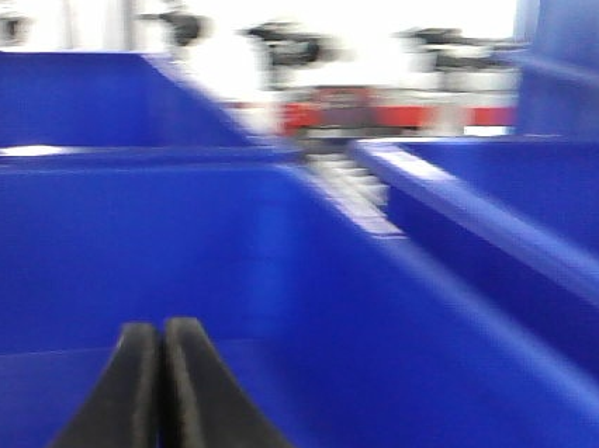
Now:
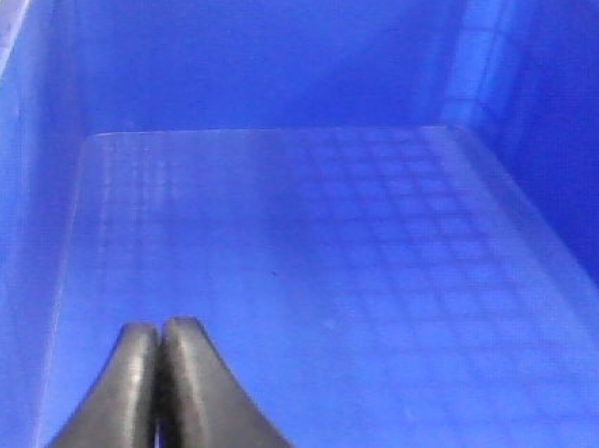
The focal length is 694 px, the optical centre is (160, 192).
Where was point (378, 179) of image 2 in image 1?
hidden
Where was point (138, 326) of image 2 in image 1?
on the gripper
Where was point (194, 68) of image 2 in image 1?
[20, 296]
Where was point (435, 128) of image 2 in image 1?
[241, 341]
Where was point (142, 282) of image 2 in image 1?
out of view
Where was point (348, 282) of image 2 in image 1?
out of view
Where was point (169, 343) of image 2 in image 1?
on the gripper
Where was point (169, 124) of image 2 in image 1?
out of view
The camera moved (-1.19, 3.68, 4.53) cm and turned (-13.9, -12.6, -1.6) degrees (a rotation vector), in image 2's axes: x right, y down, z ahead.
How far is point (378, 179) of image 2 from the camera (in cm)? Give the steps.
In image 1: hidden, so can't triangulate
Estimated depth ≈ 48.8 cm
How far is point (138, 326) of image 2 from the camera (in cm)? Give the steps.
In image 1: it moves with the camera, so can't triangulate
Estimated depth ≈ 11.3 cm
